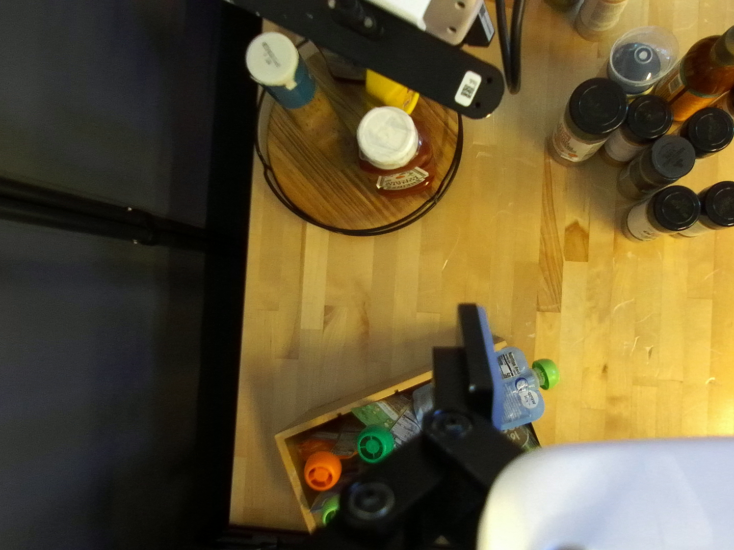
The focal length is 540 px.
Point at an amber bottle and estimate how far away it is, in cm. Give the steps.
Location: (709, 71)
Endpoints: (695, 42), (730, 88)
Apparent size = √((730 − 695)² + (88 − 42)²) = 58 px
Real size ≈ 5.5 cm
Distance = focal length × real size ÷ apparent size = 540 × 5.5 ÷ 58 = 51.2 cm
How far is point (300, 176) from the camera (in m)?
0.635
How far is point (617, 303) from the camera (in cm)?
62.2
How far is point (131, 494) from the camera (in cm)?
70.1
